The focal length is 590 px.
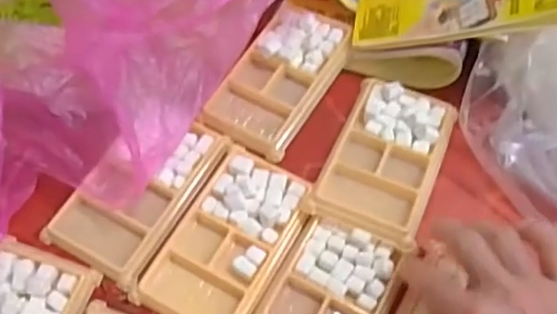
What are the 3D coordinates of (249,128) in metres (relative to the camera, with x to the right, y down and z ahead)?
(-0.023, -0.022, 0.472)

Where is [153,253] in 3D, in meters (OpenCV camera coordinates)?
(-0.088, 0.068, 0.419)

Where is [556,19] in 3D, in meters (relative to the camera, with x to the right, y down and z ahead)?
(0.192, -0.095, 0.409)

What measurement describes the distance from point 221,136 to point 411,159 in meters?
0.147

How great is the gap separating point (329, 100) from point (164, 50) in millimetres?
139

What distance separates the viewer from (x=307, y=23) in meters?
0.497

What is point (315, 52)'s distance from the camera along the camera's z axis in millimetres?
486

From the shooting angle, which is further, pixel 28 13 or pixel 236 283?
pixel 28 13

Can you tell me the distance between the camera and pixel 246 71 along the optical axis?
19.50 inches

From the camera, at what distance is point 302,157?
18.23 inches

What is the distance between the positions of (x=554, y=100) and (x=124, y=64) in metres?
0.311

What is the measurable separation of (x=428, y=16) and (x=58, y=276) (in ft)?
1.093

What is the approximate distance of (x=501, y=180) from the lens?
439 millimetres

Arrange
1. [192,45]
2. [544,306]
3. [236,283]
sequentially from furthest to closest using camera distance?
[192,45]
[236,283]
[544,306]

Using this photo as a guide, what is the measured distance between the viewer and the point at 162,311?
0.403 meters

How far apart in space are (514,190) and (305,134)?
16.1 cm

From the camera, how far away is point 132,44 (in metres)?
0.425

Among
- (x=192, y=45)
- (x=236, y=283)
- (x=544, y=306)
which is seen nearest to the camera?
(x=544, y=306)

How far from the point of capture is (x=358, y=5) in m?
0.492

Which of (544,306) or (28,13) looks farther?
(28,13)

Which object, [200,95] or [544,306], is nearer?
[544,306]

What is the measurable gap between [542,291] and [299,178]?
7.17 inches

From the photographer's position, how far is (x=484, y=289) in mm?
333
